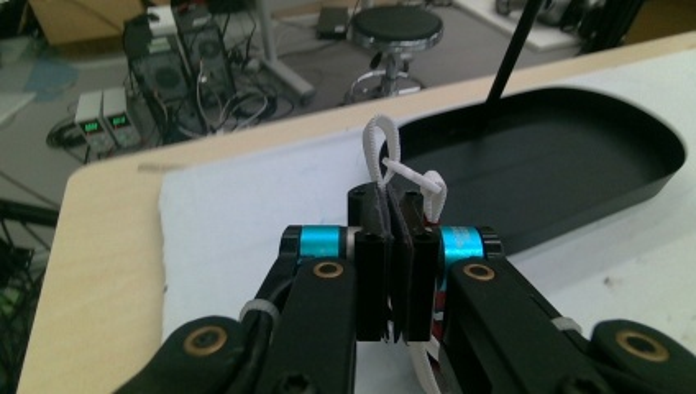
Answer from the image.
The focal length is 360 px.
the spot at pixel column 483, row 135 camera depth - 38.4 cm
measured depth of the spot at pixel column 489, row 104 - 36.2 cm
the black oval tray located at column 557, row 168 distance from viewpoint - 34.8 cm
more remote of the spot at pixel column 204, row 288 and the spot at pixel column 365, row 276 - the spot at pixel column 204, row 288
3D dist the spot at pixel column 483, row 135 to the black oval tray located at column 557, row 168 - 7.9 cm
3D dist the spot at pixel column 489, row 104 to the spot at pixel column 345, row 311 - 35.3 cm
